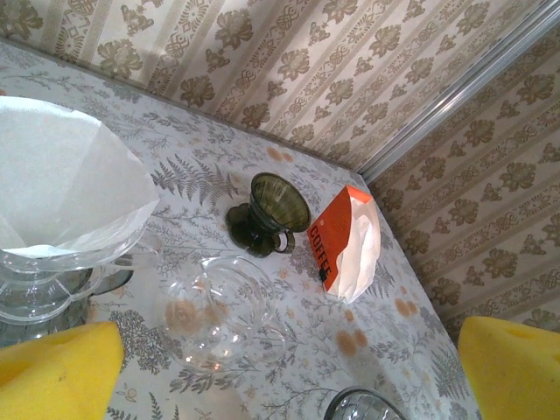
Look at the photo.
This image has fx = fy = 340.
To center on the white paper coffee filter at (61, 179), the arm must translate left.
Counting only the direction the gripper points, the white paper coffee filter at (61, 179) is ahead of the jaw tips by 14.2 cm.
